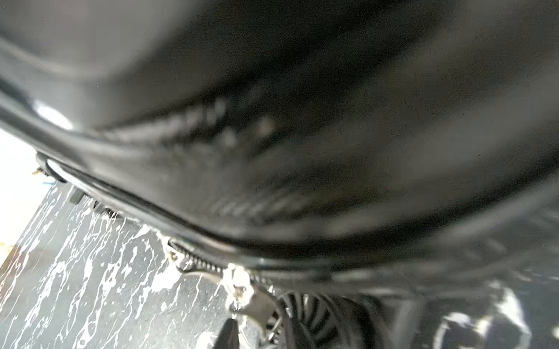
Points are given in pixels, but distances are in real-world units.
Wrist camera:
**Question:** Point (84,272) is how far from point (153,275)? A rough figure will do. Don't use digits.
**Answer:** one hundred thirty-three millimetres

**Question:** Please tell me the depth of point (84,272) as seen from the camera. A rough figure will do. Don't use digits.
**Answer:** two hundred seventy-nine millimetres

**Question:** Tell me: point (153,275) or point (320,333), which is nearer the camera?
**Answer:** point (320,333)

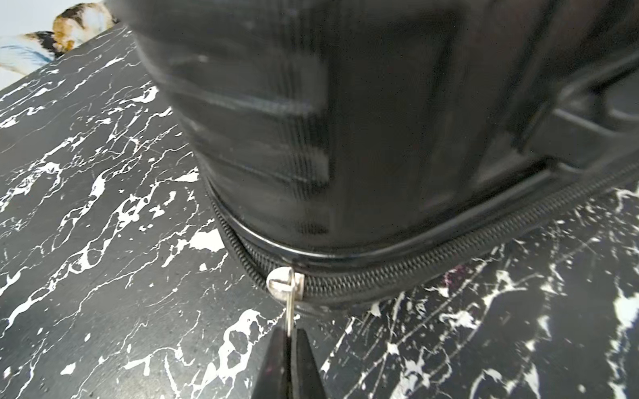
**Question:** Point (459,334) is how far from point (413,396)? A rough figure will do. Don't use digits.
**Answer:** forty-seven millimetres

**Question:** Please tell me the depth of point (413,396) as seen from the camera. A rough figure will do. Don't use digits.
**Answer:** one hundred seventy-one millimetres

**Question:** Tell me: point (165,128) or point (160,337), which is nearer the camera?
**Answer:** point (160,337)

